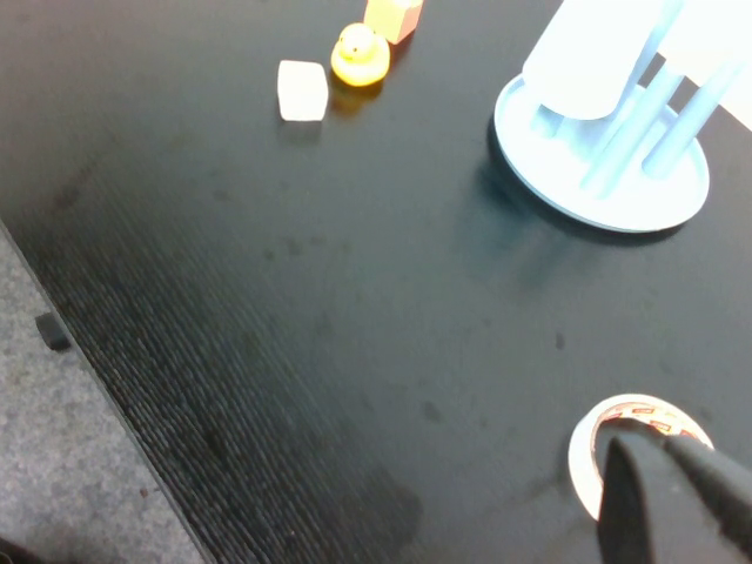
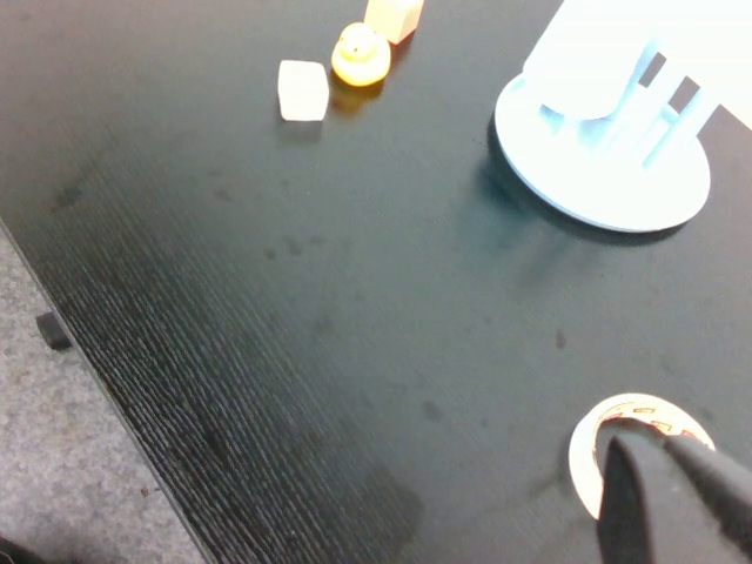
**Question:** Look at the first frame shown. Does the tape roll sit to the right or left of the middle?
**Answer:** right

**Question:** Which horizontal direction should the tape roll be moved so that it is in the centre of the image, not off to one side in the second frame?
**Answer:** left

